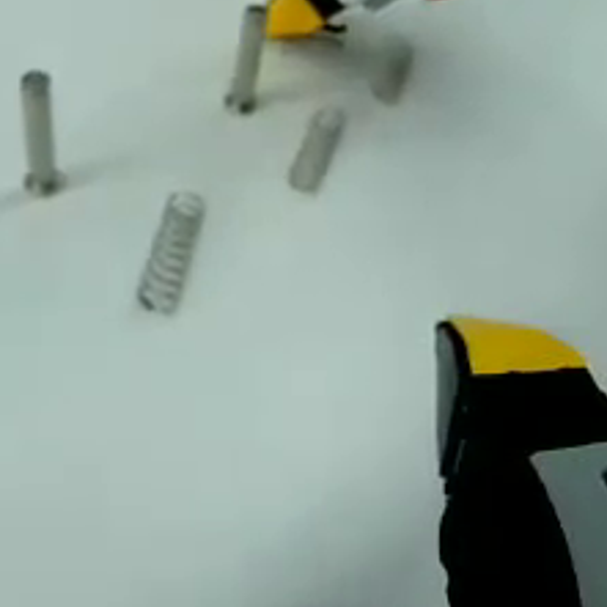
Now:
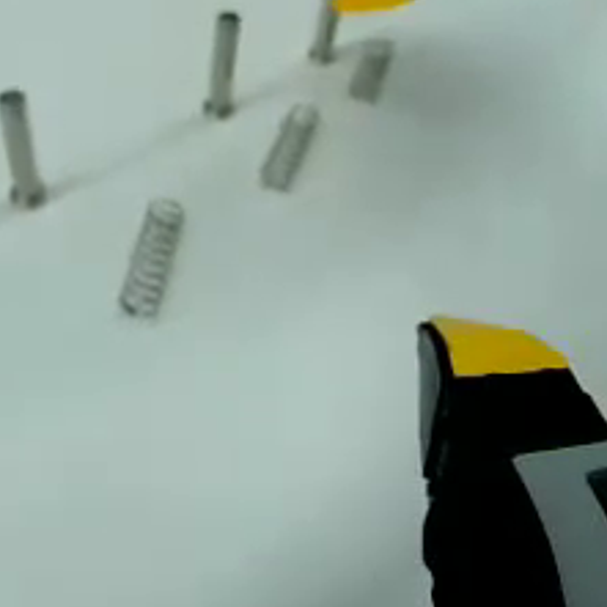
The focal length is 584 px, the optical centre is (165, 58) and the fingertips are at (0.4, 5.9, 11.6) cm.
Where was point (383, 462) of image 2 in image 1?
[390, 460]
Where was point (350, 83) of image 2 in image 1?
[372, 85]
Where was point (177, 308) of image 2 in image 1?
[194, 305]
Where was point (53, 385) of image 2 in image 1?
[63, 380]
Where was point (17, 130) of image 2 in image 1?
[38, 114]
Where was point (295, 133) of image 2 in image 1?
[322, 132]
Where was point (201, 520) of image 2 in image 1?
[211, 522]
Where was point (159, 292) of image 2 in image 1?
[178, 287]
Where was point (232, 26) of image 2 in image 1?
[259, 19]
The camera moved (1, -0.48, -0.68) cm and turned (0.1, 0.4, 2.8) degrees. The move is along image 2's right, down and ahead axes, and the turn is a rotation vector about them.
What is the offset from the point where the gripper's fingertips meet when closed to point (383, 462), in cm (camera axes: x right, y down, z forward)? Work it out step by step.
Match in image 1: (390, 460)
Lens distortion: too large to triangulate
Depth by eye ≈ 15.4 cm
Right of the camera ≈ 7.5 cm
Down from the camera ≈ 13.8 cm
From the fingertips = (right, down, depth) - fingertips = (7.5, 13.8, 15.4) - (0.4, 5.9, 11.6) = (7.1, 7.9, 3.8) cm
Between the fingers? no
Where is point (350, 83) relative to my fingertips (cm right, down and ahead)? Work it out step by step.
Match in image 1: (372, 85)
Lens distortion: too large to triangulate
Depth by eye ≈ 32.9 cm
Right of the camera ≈ 10.8 cm
Down from the camera ≈ 1.5 cm
From the fingertips = (right, down, depth) - fingertips = (10.8, 1.5, 32.9) - (0.4, 5.9, 11.6) = (10.4, -4.4, 21.3) cm
Between the fingers? no
